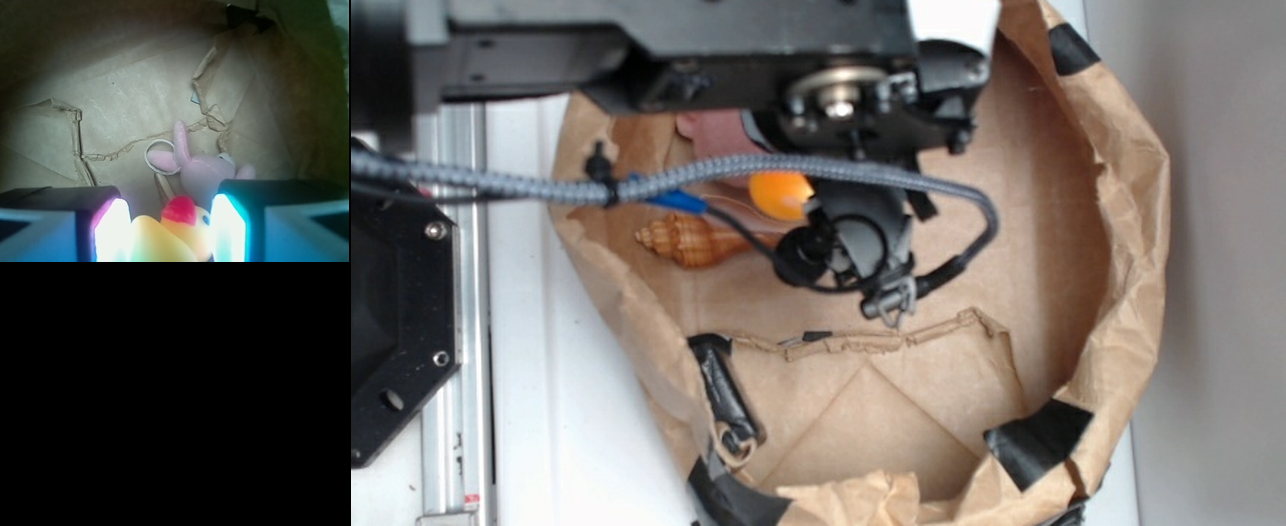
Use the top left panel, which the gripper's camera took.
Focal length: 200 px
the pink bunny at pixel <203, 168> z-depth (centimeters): 13.2
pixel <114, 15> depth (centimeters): 13.5
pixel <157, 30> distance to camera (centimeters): 15.4
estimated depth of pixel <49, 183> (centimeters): 14.4
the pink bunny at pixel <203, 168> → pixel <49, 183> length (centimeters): 11.8
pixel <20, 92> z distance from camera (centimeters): 14.1
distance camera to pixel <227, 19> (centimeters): 15.6
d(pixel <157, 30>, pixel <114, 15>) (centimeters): 3.5
